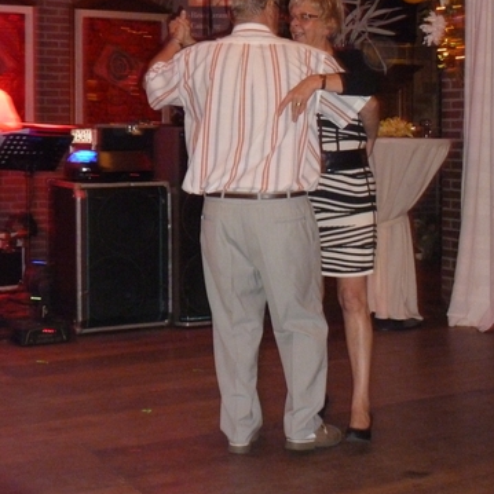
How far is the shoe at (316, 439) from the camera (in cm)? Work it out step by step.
Edge pixels: (286, 449), (340, 430)
True size across the view ≈ 21.5 cm
Size in the image = √((340 - 286)² + (449 - 430)²) = 57 px
Focal length ≈ 980 px
Distance = focal length × true size / size in the image = 980 × 21.5 / 57 = 369.6 cm
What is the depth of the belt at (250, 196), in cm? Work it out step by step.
Edge pixels: (205, 196), (307, 195)
True size across the view ≈ 38.1 cm
Size in the image = √((307 - 205)² + (196 - 195)²) = 102 px
Distance = focal length × true size / size in the image = 980 × 38.1 / 102 = 366.1 cm
